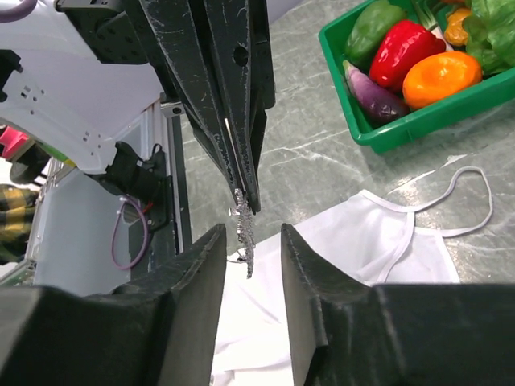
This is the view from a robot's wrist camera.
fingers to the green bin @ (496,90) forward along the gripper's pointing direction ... 220 millimeters
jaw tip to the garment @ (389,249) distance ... 278 millimeters
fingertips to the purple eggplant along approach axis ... 271 millimeters
